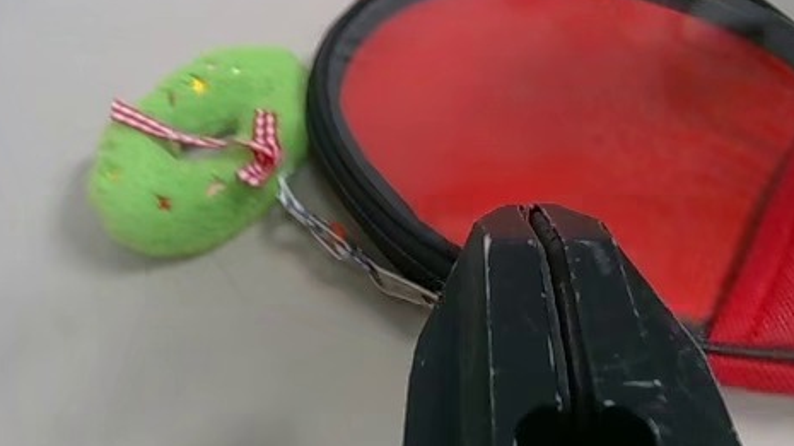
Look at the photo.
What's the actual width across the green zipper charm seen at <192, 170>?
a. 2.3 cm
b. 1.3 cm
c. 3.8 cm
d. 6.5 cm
d. 6.5 cm
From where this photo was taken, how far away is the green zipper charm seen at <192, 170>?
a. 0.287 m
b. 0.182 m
b. 0.182 m
